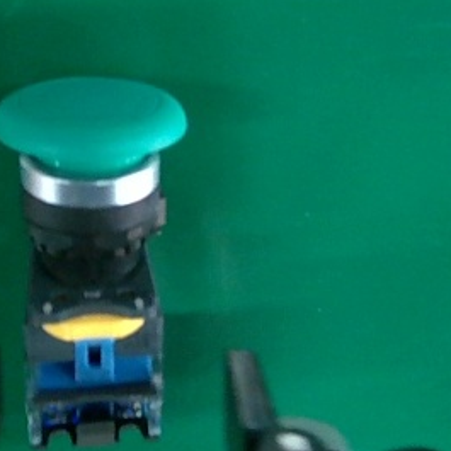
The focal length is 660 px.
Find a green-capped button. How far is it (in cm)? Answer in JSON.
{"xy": [89, 247], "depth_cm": 13.2}
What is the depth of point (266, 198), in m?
0.16
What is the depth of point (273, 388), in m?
0.18
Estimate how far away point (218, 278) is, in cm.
16.7
